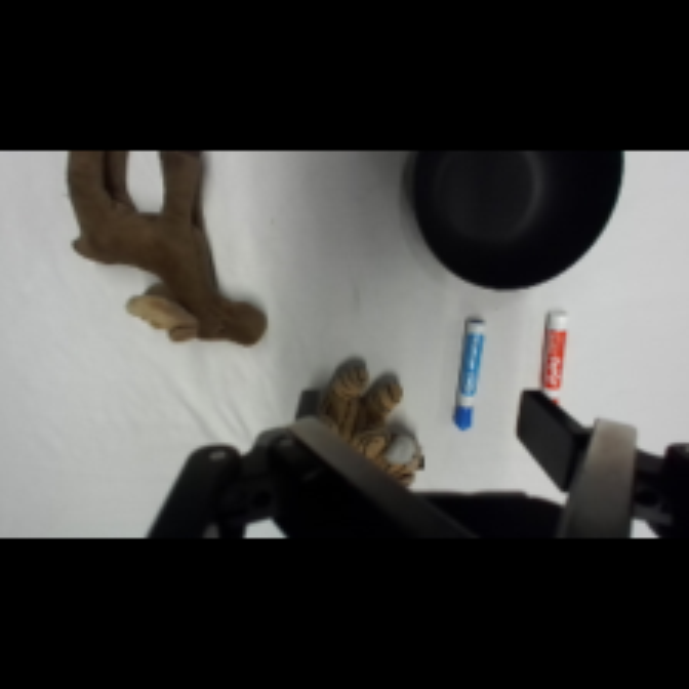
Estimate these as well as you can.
### Quick one: depth of the bowl at <512, 216> (millimeters)? Tell me briefly.
That's 373 millimetres.

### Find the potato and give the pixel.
I can't find the potato in this picture.

